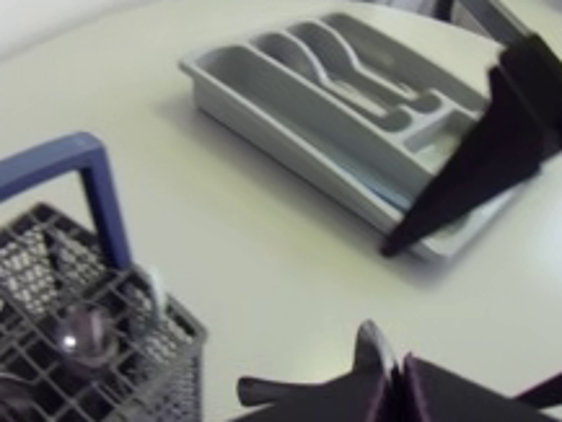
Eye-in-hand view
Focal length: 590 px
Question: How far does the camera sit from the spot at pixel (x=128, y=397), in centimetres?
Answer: 26.5 centimetres

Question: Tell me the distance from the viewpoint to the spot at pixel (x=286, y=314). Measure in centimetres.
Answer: 46.2 centimetres

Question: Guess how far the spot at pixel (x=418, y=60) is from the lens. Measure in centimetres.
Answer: 73.2 centimetres

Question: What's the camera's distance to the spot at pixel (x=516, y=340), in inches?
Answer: 18.2 inches

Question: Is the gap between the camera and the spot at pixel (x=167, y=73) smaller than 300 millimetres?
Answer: no

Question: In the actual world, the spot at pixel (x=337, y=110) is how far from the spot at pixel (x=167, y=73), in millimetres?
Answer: 238 millimetres

